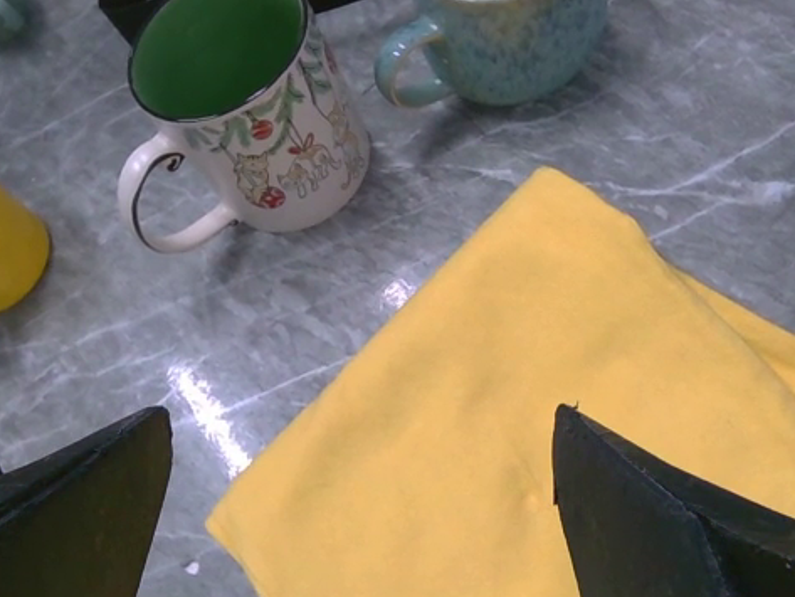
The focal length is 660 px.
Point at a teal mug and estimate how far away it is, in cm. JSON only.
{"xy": [511, 22], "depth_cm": 33.1}
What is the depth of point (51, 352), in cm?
43.0
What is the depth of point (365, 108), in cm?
43.1
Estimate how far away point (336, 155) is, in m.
0.372
